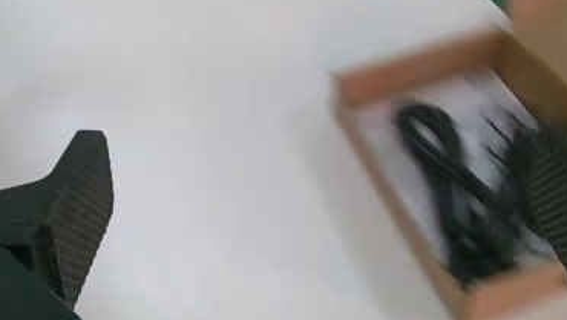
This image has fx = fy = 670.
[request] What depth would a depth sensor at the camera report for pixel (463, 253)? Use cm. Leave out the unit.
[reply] 51.3
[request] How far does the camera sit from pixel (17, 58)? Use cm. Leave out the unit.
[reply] 73.1
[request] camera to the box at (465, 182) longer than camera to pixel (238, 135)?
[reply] No
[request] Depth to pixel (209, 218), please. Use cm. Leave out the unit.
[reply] 58.0
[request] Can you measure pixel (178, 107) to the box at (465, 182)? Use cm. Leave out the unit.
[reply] 28.6
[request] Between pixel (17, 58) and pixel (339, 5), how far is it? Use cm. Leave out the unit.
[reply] 36.1
